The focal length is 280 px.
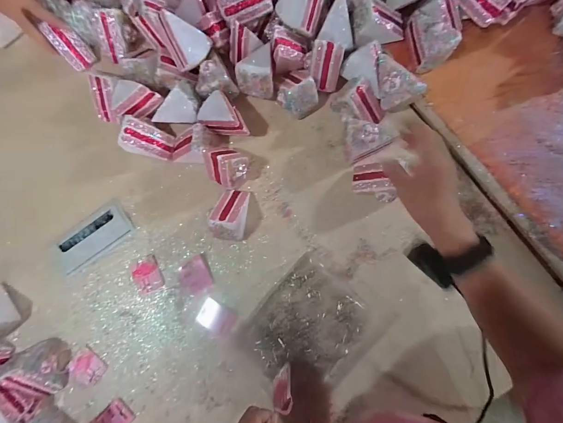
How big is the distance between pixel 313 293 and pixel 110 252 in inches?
15.34

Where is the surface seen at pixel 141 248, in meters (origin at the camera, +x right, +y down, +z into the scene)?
(-0.264, 0.069, 0.525)

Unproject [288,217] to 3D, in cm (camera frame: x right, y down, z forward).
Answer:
(1.2, 1.1, 51.0)

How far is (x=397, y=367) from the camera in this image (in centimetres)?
47.4

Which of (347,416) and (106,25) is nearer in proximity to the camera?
(347,416)

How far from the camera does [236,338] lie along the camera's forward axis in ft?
1.646

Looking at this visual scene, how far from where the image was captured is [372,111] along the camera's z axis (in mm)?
499

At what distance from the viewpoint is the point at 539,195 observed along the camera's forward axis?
0.459 metres

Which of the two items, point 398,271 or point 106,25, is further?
point 106,25

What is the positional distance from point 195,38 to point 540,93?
2.030 feet

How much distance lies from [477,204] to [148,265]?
0.598 meters

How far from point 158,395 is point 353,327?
1.221ft

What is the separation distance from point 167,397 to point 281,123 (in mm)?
549

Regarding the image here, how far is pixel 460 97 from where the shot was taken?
497 millimetres

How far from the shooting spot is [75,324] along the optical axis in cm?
52.1

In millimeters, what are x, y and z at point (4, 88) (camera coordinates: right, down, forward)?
(-622, -275, 624)

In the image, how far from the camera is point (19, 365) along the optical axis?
18.24 inches

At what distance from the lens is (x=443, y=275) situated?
1.178ft

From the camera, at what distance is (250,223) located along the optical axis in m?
0.513

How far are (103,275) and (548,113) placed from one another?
0.860 m
